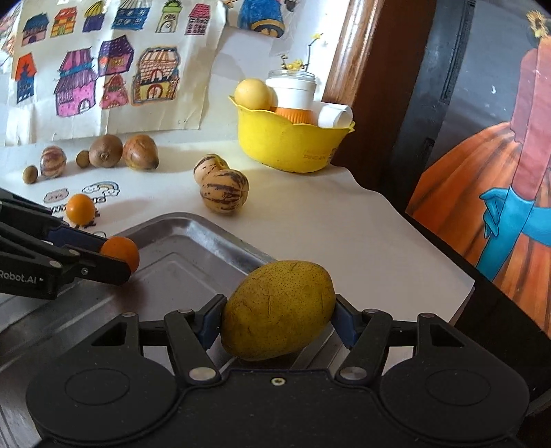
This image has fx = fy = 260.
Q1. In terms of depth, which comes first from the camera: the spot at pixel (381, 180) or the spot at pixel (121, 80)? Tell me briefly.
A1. The spot at pixel (121, 80) is closer.

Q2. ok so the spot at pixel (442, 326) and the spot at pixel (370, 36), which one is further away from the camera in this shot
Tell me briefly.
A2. The spot at pixel (370, 36).

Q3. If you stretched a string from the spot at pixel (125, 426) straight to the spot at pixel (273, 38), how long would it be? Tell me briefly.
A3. It comes to 0.551 m.

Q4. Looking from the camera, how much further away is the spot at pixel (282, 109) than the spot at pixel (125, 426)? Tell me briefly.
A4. Around 0.332 m deeper.

